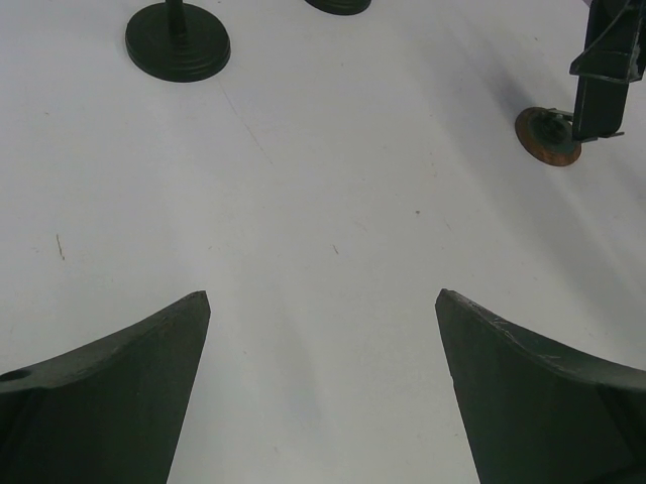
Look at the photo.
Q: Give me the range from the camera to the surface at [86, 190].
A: 35.9 cm
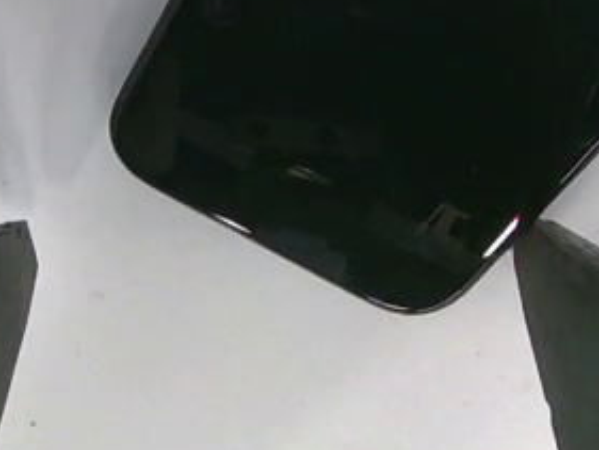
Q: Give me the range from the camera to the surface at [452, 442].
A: 19.0 cm
